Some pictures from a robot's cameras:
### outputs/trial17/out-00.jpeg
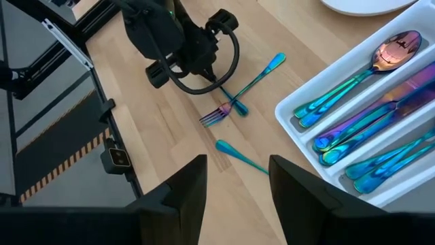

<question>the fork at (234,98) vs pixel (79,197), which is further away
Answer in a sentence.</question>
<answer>Of the fork at (234,98) and pixel (79,197), the one sitting further away is pixel (79,197).</answer>
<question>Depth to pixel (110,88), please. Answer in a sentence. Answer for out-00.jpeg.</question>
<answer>The picture puts pixel (110,88) at a depth of 568 mm.</answer>
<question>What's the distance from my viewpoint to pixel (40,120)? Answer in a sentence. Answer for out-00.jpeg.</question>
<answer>Measured from the camera, pixel (40,120) is 2203 mm away.</answer>
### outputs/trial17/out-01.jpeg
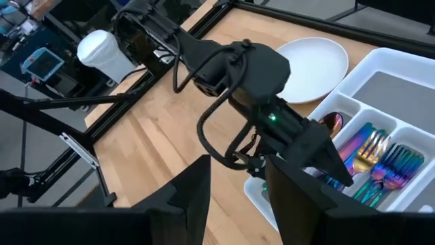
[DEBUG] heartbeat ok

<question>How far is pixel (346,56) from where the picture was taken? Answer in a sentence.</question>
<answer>The depth of pixel (346,56) is 474 mm.</answer>
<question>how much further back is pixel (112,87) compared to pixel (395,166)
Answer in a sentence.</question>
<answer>From the viewpoint, pixel (112,87) is farther than pixel (395,166) by approximately 2449 mm.</answer>
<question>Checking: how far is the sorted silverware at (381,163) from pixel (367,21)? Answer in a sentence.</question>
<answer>Going straight from the sorted silverware at (381,163) to pixel (367,21) covers 1638 mm.</answer>
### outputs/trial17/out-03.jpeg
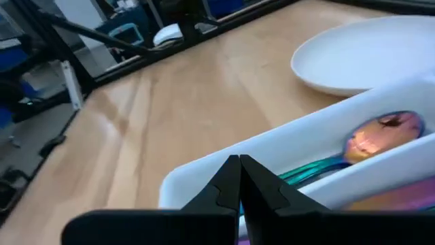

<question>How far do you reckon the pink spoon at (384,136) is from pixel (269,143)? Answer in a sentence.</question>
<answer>Pixel (269,143) lies at a distance from the pink spoon at (384,136) of about 96 mm.</answer>
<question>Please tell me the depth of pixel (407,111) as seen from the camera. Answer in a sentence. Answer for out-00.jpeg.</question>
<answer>Pixel (407,111) is at a depth of 311 mm.</answer>
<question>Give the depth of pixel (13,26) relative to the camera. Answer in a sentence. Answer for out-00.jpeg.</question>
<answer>From where the picture was taken, pixel (13,26) is about 2805 mm away.</answer>
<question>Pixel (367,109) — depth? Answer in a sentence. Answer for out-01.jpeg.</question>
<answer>The picture puts pixel (367,109) at a depth of 383 mm.</answer>
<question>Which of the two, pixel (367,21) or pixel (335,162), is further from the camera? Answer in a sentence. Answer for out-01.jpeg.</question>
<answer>Looking at pixel (367,21) and pixel (335,162), the one further back is pixel (367,21).</answer>
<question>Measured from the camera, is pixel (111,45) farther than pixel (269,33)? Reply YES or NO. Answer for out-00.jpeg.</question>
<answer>YES</answer>
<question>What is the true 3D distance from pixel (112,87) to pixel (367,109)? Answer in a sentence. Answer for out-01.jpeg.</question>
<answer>The actual distance between pixel (112,87) and pixel (367,109) is close to 2925 mm.</answer>
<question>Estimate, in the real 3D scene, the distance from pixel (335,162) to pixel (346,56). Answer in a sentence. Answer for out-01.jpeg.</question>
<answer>The segment joining pixel (335,162) and pixel (346,56) has a length of 289 mm.</answer>
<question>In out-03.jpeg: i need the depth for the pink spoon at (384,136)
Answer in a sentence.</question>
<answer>The pink spoon at (384,136) lies at roughly 186 mm from the camera.</answer>
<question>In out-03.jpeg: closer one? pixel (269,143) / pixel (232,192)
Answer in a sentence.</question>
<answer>The nearer to the camera, of pixel (269,143) and pixel (232,192), is pixel (232,192).</answer>
